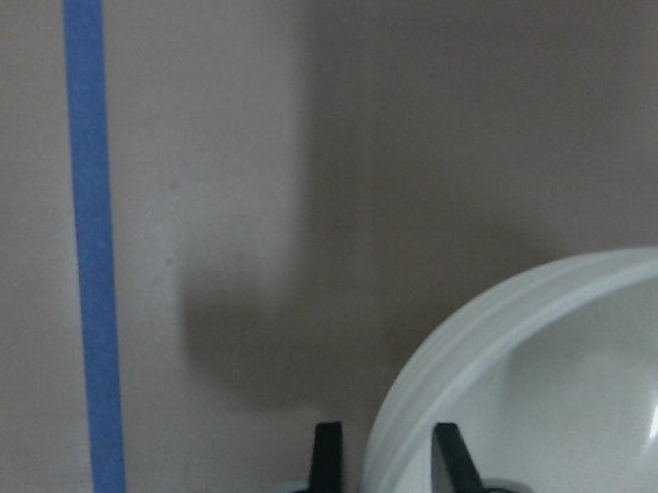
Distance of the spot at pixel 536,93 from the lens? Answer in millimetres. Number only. 166
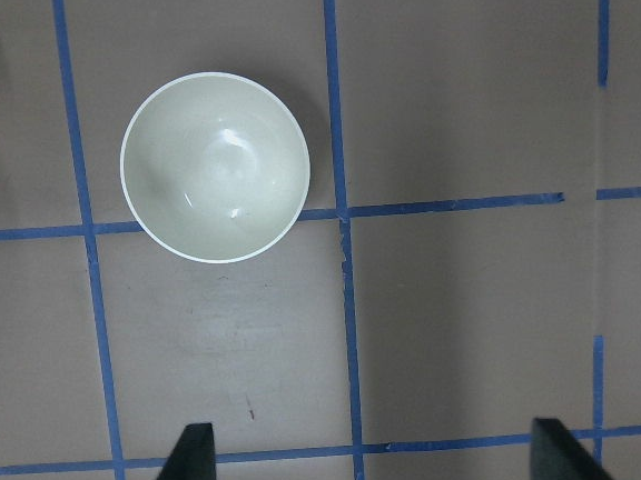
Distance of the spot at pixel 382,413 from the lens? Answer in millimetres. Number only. 510
